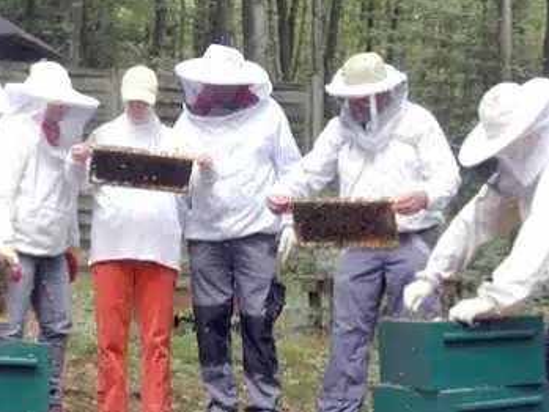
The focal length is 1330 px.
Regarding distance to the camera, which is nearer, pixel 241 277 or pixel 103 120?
pixel 241 277

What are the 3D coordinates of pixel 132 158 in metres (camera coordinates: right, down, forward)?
(-0.77, -0.26, 7.25)

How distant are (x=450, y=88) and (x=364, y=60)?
50.9 ft

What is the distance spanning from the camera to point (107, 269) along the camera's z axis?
24.2 ft

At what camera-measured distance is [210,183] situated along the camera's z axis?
760 cm

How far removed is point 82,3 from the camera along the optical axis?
25464 mm

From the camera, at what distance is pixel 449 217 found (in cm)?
1308

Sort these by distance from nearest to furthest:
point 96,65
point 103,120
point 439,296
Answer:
1. point 439,296
2. point 103,120
3. point 96,65

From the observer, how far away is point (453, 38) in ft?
77.6

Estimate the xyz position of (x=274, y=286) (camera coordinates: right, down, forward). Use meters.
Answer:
(0.00, 0.47, 7.78)

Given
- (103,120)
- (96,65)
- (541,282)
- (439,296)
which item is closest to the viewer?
(541,282)

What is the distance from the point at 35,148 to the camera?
7.50m

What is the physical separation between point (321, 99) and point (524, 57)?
30.8ft

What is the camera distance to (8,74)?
1758 cm

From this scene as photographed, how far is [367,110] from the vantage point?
7162 mm

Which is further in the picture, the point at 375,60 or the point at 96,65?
the point at 96,65

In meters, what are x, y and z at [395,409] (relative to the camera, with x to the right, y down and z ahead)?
(0.52, 0.88, 5.76)

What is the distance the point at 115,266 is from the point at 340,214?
4.43 ft

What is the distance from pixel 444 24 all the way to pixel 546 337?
21.1 meters

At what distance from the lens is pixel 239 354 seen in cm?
1073

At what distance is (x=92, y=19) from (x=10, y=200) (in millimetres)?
20276

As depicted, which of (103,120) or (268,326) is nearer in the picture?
(268,326)

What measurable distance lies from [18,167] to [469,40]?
16437 millimetres
